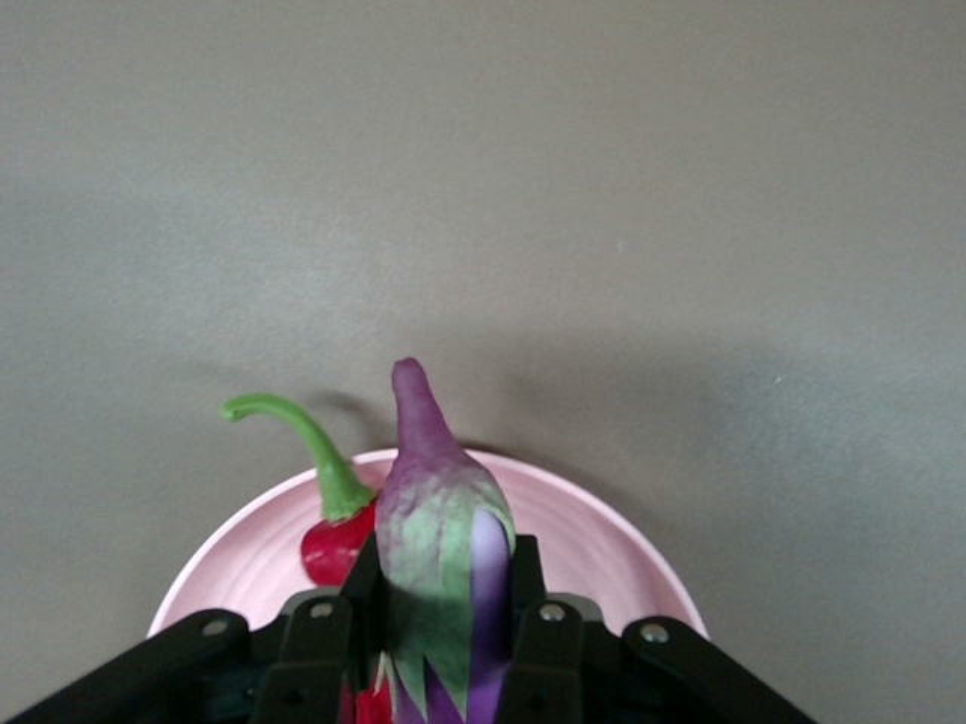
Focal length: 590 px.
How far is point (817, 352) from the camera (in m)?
0.22
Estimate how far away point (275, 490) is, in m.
0.20
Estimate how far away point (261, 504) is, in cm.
19.4
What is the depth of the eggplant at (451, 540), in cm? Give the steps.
Physical size ≈ 3.1 cm
Edges: (376, 540), (513, 540)
Size in the image = 513 - 376 = 137 px
Depth = focal length × physical size / size in the image = 590 × 3.1 / 137 = 13.4 cm
